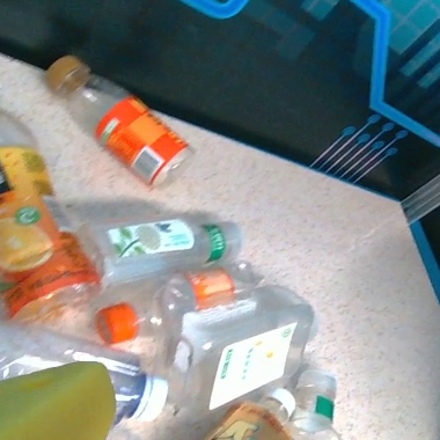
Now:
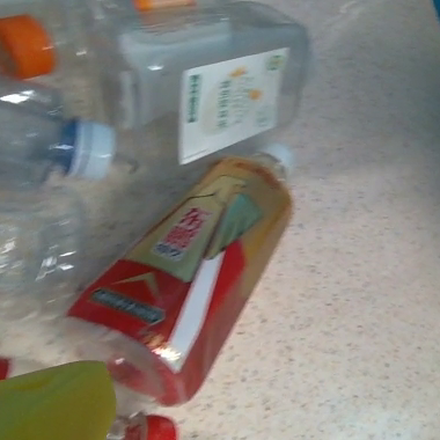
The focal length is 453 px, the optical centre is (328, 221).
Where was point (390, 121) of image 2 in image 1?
[379, 357]
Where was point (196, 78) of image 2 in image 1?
[230, 350]
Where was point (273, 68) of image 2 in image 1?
[285, 336]
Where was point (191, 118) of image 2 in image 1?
[223, 376]
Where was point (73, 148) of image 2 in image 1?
[139, 397]
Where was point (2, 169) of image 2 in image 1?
hidden
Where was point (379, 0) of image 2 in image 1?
[372, 255]
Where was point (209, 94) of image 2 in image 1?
[237, 358]
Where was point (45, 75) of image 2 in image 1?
[128, 340]
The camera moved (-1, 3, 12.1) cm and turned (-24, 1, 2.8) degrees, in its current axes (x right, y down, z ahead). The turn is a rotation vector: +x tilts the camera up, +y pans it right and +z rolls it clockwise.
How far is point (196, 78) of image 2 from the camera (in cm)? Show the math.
Same point in image 1: (230, 350)
Lens distortion: small
With the camera's turn undone = (230, 350) rotated by (24, -1, -2.8) degrees = (226, 161)
Shift in y = 161 - 78 = 83 px
Pixels from centre = 161 - 221 = -60 px
Depth = (focal length · move down - pixels from centre · move ahead) / shift = (453 · 3 - (-60) · 12.1) / 83 = (1359 - (-726)) / 83 = 2085 / 83 = 25.1 cm
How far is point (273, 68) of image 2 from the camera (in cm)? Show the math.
Same point in image 1: (285, 336)
Lens distortion: small
With the camera's turn undone = (285, 336) rotated by (24, -1, -2.8) degrees = (279, 145)
Shift in y = 145 - 68 = 77 px
Pixels from centre = 145 - 221 = -76 px
Depth = (focal length · move down - pixels from centre · move ahead) / shift = (453 · 3 - (-76) · 12.1) / 77 = (1359 - (-919.6)) / 77 = 2278.6 / 77 = 29.6 cm
